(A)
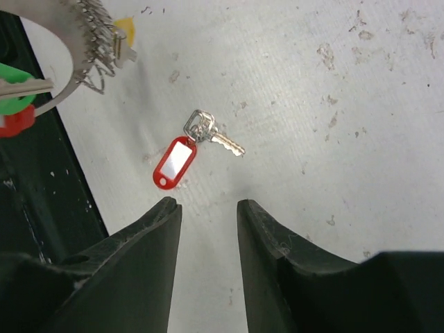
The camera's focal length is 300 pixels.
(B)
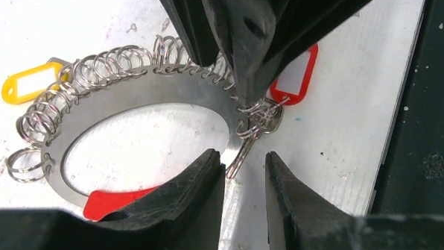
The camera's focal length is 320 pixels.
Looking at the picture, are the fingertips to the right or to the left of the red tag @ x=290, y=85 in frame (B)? Left
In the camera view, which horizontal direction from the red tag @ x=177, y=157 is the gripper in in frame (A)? Right
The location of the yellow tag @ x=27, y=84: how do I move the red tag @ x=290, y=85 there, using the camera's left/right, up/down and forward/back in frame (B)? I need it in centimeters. Left 17.7 centimeters, up 0.4 centimeters, forward 2.2 centimeters
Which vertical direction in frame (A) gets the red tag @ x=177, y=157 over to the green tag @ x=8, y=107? Up
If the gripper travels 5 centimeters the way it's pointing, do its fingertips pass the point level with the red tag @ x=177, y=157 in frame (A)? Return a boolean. False
